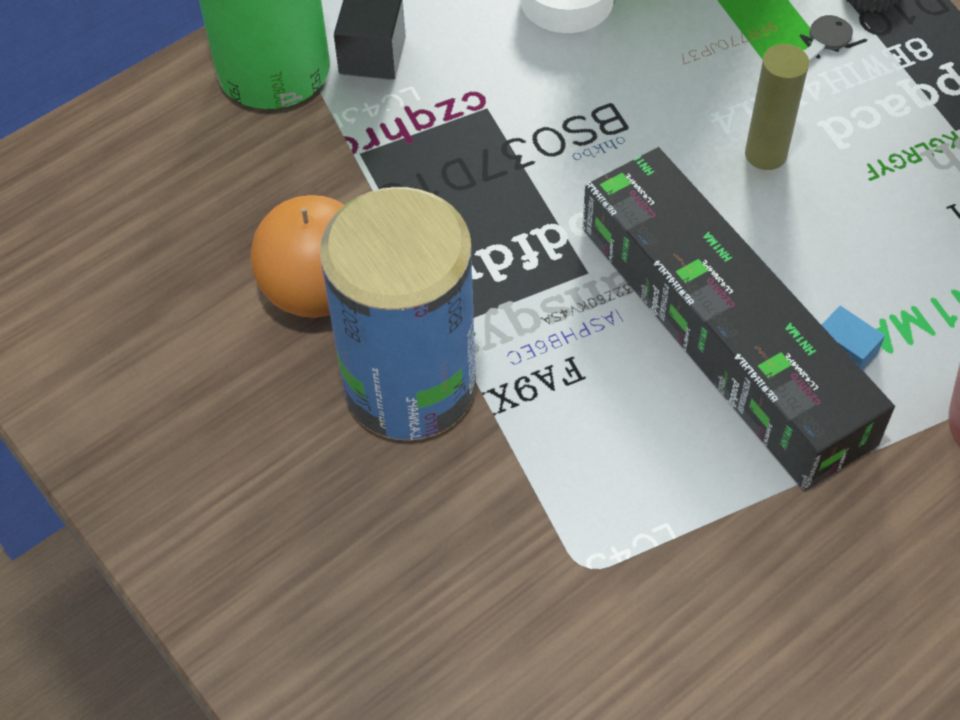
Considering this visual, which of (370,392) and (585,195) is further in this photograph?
(585,195)

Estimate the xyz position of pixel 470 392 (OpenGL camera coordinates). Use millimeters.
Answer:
(-5, -16, -751)

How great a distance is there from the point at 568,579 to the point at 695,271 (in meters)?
0.166

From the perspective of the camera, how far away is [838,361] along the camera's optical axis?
72.8 centimetres

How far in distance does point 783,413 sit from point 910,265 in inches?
5.72

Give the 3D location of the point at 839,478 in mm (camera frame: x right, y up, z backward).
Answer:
(173, -57, -739)

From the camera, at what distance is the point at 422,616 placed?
70.4cm

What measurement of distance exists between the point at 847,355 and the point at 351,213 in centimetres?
24.6

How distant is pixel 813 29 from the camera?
0.893 metres

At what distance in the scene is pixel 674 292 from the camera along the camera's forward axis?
29.74 inches

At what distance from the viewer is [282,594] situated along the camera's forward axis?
2.332 ft

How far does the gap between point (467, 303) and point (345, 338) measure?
0.057m

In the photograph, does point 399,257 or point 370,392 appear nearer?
point 399,257

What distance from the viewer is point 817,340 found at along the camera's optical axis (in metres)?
0.734

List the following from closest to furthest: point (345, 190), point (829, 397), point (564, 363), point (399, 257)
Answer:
point (399, 257)
point (829, 397)
point (564, 363)
point (345, 190)

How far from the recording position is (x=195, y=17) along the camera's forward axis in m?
1.333

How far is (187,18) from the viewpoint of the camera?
132.8 cm

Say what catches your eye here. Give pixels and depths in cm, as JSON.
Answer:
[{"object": "block", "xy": [370, 37], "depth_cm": 85.5}, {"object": "box", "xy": [735, 318], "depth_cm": 74.2}]
